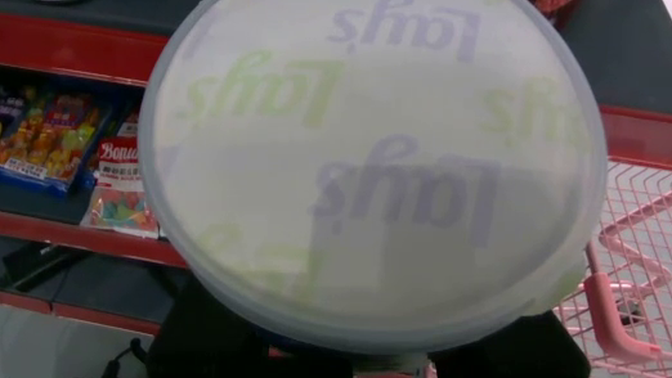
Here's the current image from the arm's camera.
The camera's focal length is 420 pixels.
the spot at (41, 57) camera distance (metres) ... 0.307
excess range of the spot at (0, 99) relative to the spot at (160, 17) (metres) ... 0.422
distance from camera to the spot at (3, 160) (metres) ... 0.658
foreground pick, the spot at (650, 43) vs the spot at (25, 233) ... spot at (650, 43)
the spot at (43, 373) camera range (metres) ... 0.990
the spot at (3, 160)–the spot at (43, 373) distance (metres) ... 0.618
